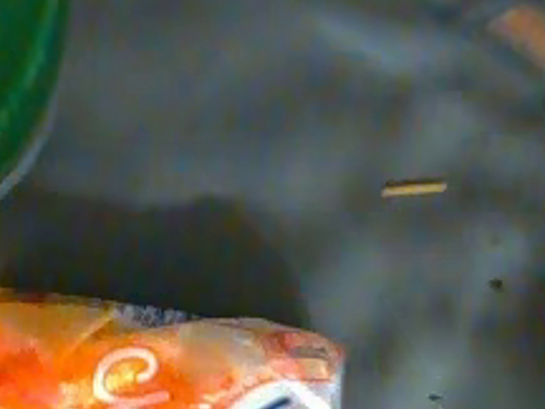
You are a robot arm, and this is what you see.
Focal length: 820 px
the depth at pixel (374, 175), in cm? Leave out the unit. 18.3
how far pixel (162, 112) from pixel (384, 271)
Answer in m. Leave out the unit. 0.059
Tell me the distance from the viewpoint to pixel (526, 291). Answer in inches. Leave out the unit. 7.4
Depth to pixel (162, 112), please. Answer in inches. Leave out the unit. 6.7
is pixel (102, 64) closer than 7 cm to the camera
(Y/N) N
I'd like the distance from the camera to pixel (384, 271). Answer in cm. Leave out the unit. 18.4
